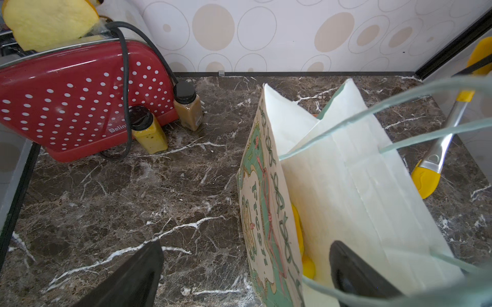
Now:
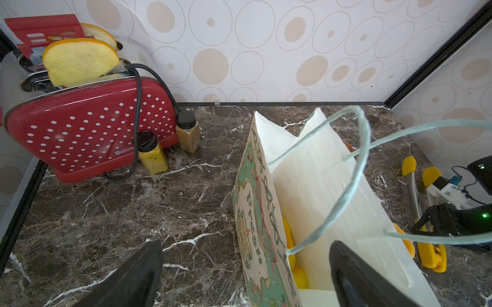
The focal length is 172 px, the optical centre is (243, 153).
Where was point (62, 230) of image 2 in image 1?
[62, 211]
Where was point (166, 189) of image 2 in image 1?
[167, 170]
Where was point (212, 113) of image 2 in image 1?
[216, 84]
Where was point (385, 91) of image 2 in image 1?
[418, 59]
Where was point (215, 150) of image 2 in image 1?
[219, 128]
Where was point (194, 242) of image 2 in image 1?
[196, 225]
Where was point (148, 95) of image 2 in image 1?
[138, 63]
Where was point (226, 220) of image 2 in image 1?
[230, 204]
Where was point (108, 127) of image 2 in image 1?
[96, 101]
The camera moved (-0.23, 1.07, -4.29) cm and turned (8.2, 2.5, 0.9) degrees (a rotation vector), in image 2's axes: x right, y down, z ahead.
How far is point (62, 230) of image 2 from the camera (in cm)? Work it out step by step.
Match in image 1: (62, 211)
Lens distortion: small
Corrected for the turn = (62, 211) rotated by (-8.2, -2.5, -0.9) degrees = (34, 247)
Shift in x = 34 − 62 = -28 px
Pixels from centre = 34 − 243 = -209 px
Depth = (focal length × move right − pixels from centre × move ahead) ÷ shift = (172 × (-0.23) − (-209) × (-4.29)) ÷ (-28) = (-39.56 − 896.61) ÷ (-28) = -936.17 ÷ (-28) = 33.4 cm
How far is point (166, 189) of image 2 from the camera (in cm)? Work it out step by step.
Match in image 1: (167, 170)
Lens distortion: small
Corrected for the turn = (167, 170) rotated by (-8.2, -2.5, -0.9) degrees = (156, 197)
Shift in x = 156 − 166 = -10 px
Pixels from centre = 156 − 243 = -87 px
Depth = (focal length × move right − pixels from centre × move ahead) ÷ shift = (172 × (-0.23) − (-87) × (-4.29)) ÷ (-10) = (-39.56 − 373.23) ÷ (-10) = -412.79 ÷ (-10) = 41.3 cm
